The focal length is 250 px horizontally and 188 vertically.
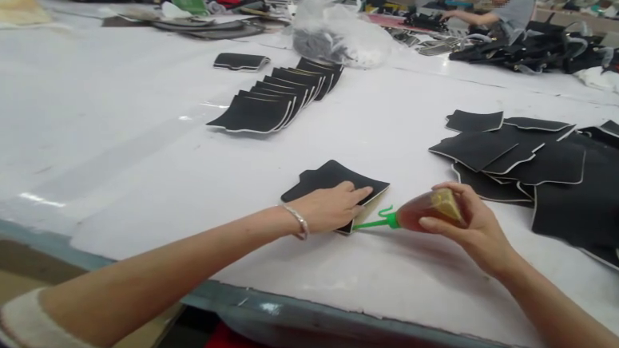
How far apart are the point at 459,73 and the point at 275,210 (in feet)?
3.049

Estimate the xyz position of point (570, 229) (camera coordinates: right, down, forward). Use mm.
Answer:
(380, 115, 294)

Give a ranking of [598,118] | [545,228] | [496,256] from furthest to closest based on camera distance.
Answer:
[598,118]
[545,228]
[496,256]

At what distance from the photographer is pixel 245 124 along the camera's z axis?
0.512 m

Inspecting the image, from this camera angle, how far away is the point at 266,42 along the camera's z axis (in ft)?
3.182

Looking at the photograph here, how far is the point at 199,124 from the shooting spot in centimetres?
54.8

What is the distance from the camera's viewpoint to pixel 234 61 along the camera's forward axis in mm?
759

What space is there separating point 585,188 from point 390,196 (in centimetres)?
31.3

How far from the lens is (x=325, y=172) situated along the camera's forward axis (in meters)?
0.410

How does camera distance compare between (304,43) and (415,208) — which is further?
(304,43)

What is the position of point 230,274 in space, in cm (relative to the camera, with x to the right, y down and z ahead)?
(-8.0, 14.7, 32.8)

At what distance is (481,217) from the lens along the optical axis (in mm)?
246

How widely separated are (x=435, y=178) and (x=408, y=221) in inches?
6.23

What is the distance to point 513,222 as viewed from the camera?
0.330m

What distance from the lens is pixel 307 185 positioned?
0.393 m

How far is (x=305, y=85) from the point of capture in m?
0.588

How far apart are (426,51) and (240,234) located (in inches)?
47.61

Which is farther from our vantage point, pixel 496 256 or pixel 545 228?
pixel 545 228

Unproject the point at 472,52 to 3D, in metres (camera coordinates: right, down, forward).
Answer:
(0.637, -0.645, 0.806)

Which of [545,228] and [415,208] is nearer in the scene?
[415,208]

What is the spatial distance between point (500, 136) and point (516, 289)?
1.234 feet

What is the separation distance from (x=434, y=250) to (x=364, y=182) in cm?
16.3

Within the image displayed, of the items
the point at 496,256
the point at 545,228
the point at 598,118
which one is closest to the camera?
the point at 496,256
